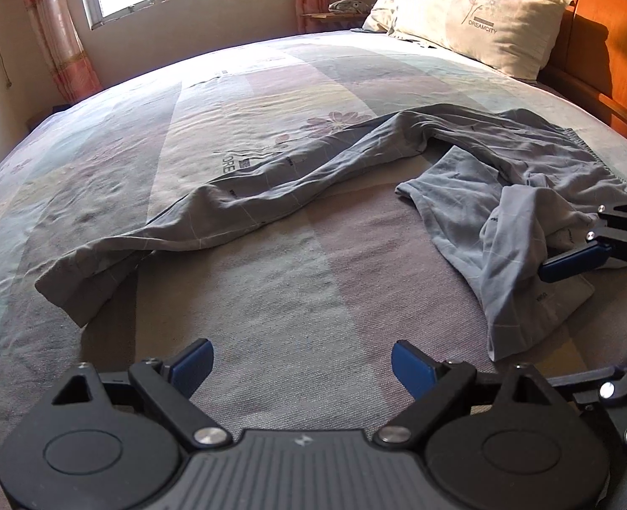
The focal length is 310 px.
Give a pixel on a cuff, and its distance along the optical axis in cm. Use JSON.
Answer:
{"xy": [75, 280], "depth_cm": 19.9}

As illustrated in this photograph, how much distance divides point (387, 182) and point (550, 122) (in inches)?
19.07

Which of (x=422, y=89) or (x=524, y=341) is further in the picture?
(x=422, y=89)

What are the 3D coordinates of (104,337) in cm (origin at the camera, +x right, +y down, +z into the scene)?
(-18.2, 7.0, 22.2)

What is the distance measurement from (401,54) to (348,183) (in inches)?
29.83

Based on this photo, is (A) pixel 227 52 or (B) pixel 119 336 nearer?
(B) pixel 119 336

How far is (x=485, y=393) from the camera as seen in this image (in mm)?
86

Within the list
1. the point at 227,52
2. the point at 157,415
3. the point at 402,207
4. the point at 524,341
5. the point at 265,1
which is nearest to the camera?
the point at 157,415

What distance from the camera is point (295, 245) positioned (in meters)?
0.278

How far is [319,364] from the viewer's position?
20.3 cm

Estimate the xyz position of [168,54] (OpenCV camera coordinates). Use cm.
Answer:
(-108.2, -154.4, 184.6)

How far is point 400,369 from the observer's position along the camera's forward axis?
0.136 meters

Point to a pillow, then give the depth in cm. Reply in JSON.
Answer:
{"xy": [474, 28], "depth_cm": 68.8}

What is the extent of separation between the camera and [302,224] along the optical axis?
297 millimetres

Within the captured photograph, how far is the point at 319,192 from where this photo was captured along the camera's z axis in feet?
1.037

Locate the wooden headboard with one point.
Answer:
[601,49]

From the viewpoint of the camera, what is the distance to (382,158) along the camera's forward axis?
0.343 m

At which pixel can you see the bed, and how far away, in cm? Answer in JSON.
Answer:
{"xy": [263, 305], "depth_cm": 23.8}

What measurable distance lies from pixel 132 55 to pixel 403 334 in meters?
2.627

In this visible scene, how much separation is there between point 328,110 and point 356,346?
16.21 inches

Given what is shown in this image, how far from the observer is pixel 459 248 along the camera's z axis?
0.256 m
